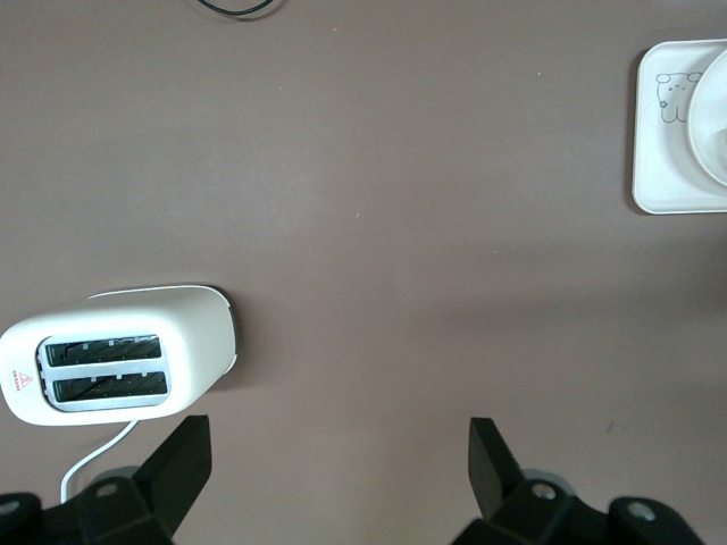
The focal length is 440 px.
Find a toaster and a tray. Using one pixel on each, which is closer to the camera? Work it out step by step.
Toaster: at (119, 363), depth ≈ 49.6 cm
Tray: at (665, 170), depth ≈ 58.8 cm
Compare the depths: 49.6 < 58.8
Answer: toaster
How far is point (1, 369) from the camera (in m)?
0.469
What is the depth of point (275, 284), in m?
0.617
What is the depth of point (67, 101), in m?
0.588
